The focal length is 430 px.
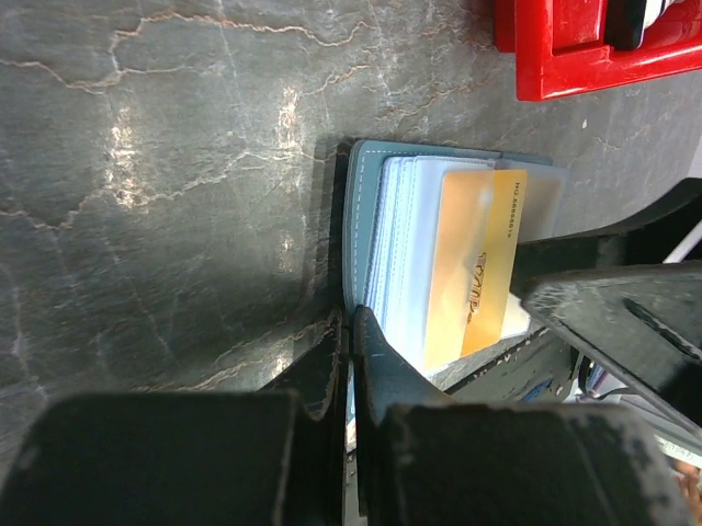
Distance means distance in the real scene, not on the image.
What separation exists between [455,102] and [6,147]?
0.473 ft

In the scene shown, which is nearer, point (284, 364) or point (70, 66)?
point (70, 66)

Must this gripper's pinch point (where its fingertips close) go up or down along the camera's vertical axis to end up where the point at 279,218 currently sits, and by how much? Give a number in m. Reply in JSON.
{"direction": "up", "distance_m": 0.033}

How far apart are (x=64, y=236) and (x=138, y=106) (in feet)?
0.103

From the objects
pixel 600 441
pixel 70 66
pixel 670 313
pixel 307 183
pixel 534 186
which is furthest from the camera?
pixel 534 186

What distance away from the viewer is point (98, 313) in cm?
9.8

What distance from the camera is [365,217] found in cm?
14.0

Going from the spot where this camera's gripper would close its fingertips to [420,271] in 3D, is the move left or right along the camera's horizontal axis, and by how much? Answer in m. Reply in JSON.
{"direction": "right", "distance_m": 0.026}

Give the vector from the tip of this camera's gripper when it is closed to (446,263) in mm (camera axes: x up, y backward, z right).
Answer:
(20, -24, 38)

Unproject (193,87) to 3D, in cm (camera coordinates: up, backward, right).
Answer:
(4.0, -9.7, -3.7)

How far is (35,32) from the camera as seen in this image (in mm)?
76

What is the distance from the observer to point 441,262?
170 mm

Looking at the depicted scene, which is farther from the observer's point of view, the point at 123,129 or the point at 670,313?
the point at 670,313

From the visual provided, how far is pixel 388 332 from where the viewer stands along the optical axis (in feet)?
0.530

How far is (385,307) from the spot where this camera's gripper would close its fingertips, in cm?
1.5

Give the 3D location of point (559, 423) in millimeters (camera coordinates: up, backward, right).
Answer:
(-12, -32, 15)

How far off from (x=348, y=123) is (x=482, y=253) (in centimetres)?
8.7

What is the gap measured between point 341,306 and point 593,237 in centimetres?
13.3

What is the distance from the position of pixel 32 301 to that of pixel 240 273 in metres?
0.048

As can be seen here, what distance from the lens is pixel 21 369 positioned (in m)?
0.090

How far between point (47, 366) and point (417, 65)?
138 mm

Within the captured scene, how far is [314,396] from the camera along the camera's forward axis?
0.077m

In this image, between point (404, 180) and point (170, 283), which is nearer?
point (170, 283)

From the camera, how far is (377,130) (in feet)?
0.470

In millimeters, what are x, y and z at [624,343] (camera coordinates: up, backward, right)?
(-29, -154, 97)

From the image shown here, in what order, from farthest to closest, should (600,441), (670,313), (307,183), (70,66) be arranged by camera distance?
(670,313), (307,183), (70,66), (600,441)

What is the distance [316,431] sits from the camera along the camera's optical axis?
0.045 meters
